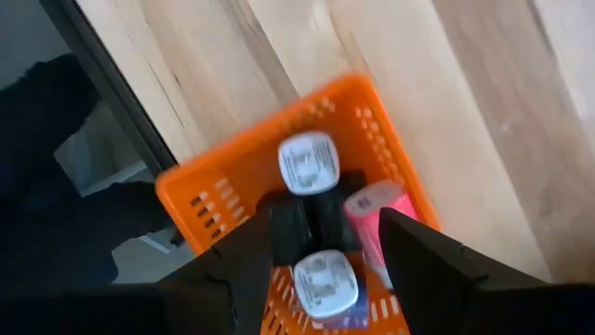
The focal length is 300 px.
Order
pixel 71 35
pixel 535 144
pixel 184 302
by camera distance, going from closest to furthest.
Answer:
1. pixel 184 302
2. pixel 535 144
3. pixel 71 35

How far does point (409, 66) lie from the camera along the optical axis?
0.17 meters

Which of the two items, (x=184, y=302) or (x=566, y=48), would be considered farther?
(x=566, y=48)

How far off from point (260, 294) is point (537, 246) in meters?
0.19

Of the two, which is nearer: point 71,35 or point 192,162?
point 192,162

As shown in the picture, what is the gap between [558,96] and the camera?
0.545 feet

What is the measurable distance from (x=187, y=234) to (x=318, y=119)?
0.314ft

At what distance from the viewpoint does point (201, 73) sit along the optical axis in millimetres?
191

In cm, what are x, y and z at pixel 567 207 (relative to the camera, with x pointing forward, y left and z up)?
(18.0, -15.8, -2.4)

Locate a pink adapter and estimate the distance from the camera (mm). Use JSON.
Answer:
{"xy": [372, 207], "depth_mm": 145}

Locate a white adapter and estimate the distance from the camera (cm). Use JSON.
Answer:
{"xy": [309, 162], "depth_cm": 15.5}

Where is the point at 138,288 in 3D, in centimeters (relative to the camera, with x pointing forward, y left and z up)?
(3.6, 2.0, -1.4)

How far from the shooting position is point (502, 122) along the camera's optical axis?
0.571ft

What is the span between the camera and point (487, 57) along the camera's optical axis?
167 mm

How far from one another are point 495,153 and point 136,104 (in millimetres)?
231

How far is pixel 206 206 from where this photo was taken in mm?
169

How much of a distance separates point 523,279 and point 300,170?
0.11 m

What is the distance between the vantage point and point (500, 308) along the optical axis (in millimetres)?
51

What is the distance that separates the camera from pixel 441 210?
192 millimetres
